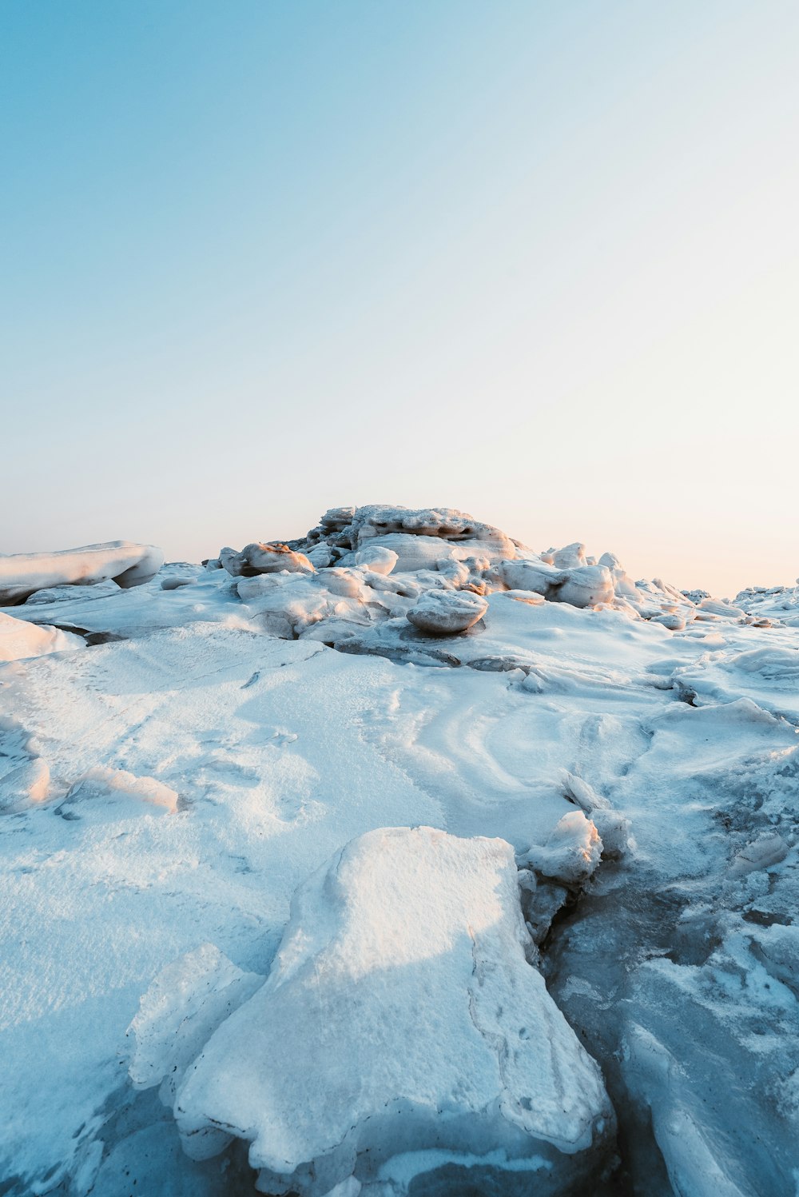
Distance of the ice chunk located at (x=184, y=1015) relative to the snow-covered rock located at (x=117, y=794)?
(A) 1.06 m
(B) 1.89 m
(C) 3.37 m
A

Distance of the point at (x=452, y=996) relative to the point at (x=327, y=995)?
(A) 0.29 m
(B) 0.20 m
A

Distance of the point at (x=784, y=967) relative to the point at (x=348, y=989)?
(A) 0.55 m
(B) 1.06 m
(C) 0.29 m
B

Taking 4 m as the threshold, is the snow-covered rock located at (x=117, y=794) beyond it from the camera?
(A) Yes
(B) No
B

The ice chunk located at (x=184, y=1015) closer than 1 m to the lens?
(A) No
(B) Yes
A

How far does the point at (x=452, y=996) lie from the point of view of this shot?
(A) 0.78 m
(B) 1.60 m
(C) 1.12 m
B

